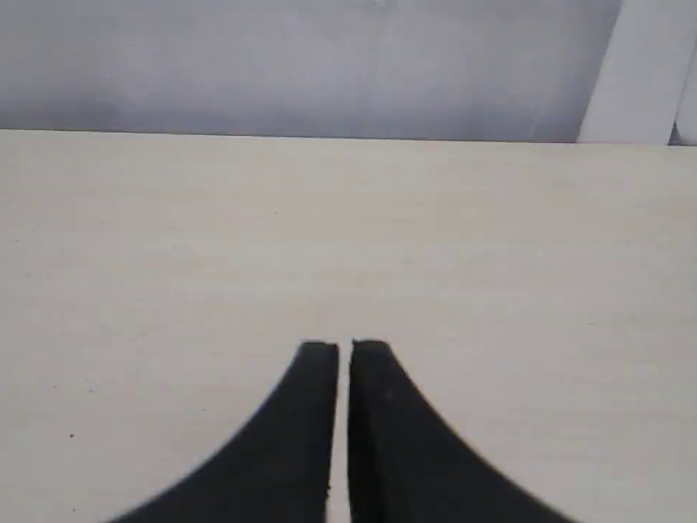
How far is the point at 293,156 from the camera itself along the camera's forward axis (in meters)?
0.640

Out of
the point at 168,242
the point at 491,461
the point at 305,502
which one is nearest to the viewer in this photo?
the point at 305,502

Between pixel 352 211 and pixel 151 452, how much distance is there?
28.2cm

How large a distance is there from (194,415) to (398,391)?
27.8 centimetres

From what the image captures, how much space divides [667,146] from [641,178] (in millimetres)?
104

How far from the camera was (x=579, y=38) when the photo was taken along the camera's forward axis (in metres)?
0.678

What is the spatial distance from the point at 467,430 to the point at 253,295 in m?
0.171

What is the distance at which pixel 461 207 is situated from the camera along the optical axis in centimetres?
56.8

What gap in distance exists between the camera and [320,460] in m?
0.079

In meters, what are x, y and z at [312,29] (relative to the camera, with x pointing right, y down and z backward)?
(-0.036, -0.235, -0.654)

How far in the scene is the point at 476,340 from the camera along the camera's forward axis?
0.415 m

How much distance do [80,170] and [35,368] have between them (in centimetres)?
27.2

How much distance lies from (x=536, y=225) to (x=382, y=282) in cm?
16.3

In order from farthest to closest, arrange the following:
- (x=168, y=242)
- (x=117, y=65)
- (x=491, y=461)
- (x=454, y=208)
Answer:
(x=117, y=65)
(x=454, y=208)
(x=168, y=242)
(x=491, y=461)

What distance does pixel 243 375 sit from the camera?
37.8 cm

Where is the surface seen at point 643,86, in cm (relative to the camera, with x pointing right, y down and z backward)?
(30.2, -17.9, -67.3)

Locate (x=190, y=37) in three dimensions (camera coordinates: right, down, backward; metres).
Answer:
(-0.160, -0.227, -0.650)

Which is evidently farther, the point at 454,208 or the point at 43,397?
the point at 454,208

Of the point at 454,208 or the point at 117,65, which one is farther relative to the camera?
the point at 117,65

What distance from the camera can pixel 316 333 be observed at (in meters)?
0.413

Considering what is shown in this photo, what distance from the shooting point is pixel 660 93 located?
2.215ft

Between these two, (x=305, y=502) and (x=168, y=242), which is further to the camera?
(x=168, y=242)

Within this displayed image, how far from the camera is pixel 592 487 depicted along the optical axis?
32.6 centimetres
